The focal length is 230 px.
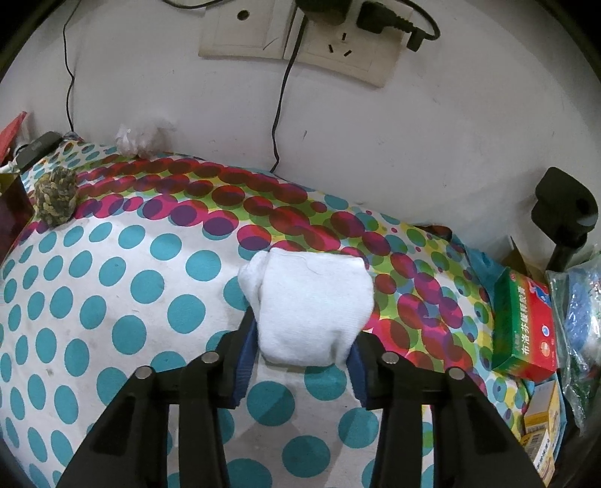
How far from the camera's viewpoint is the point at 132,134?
183mm

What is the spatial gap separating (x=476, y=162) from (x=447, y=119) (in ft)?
0.18

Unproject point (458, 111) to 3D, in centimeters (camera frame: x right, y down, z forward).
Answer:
(13.7, -12.4, 13.6)

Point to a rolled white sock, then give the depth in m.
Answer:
(311,300), 0.094 m

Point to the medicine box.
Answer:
(526,323)

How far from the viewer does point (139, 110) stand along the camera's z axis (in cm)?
18.8

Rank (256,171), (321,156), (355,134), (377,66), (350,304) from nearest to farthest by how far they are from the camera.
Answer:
1. (350,304)
2. (377,66)
3. (355,134)
4. (321,156)
5. (256,171)

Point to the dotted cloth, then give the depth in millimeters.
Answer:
(112, 300), 109 millimeters

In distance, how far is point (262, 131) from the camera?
0.20 m

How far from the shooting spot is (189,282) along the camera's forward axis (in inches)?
5.22

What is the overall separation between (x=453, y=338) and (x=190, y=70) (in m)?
0.34

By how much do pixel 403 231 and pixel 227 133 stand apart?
0.667 feet

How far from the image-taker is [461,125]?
0.14 meters

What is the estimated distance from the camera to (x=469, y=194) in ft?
0.61

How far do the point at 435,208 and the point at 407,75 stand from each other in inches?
5.47

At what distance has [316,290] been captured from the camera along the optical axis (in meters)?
0.10

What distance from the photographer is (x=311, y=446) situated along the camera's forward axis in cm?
8.7

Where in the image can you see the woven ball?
(56, 200)

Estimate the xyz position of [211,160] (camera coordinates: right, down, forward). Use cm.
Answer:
(-9.9, -10.6, 23.0)

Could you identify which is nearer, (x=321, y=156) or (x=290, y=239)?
(x=290, y=239)

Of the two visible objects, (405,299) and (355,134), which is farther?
(355,134)
